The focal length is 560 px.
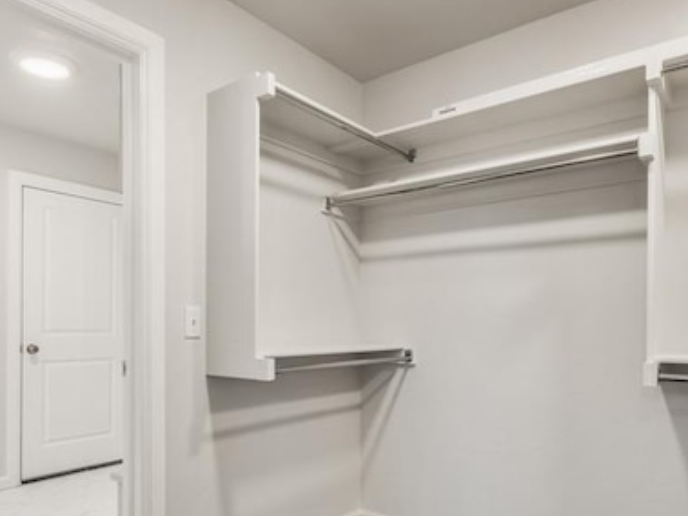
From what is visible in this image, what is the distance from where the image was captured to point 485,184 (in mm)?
2592

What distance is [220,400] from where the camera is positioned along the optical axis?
217 centimetres

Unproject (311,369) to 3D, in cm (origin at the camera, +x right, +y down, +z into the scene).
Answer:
(-15, 51, 250)

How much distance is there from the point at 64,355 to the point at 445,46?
320 cm

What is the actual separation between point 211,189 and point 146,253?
0.39 metres

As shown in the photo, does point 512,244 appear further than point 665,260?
Yes

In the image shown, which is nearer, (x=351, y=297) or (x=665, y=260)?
(x=665, y=260)

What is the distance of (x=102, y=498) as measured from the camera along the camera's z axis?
3.28 metres

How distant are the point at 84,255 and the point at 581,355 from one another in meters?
3.40

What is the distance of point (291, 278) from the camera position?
2.58m

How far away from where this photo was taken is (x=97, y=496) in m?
3.31

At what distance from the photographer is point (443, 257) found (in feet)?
8.89

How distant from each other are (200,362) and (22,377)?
2240 millimetres

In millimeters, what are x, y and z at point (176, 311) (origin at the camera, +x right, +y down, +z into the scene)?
(-631, 204, 2044)

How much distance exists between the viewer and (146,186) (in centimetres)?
197

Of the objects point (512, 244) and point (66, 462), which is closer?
point (512, 244)

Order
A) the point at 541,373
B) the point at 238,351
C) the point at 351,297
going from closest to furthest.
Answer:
the point at 238,351, the point at 541,373, the point at 351,297

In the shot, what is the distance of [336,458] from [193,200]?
148 centimetres

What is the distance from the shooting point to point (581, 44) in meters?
2.46

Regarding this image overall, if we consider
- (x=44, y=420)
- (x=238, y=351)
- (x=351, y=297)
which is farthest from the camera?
(x=44, y=420)

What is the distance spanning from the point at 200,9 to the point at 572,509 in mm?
2519

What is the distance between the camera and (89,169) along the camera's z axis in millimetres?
4169

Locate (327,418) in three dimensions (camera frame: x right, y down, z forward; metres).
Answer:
(-0.09, 0.80, 2.71)
